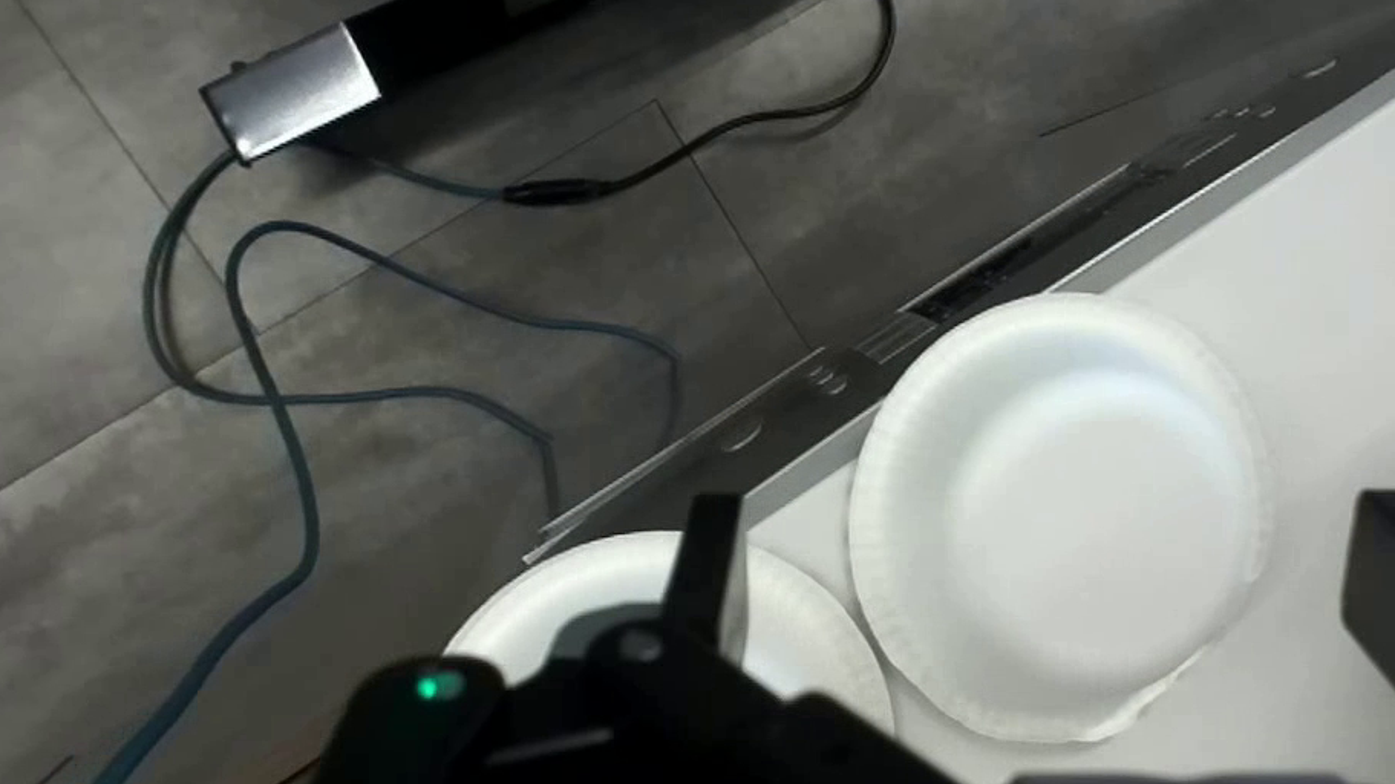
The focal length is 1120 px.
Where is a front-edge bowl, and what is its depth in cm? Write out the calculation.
Pixel: (1065, 506)
Edge pixels: (894, 667), (1213, 358)
Apparent span = √((1213 − 894)² + (667 − 358)²) = 444 px
True span ≈ 14.7 cm
Distance from the camera = focal length × true span / apparent span = 1120 × 14.7 / 444 = 37.1 cm
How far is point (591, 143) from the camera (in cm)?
111.9
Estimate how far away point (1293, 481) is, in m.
0.40
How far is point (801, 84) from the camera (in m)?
1.16
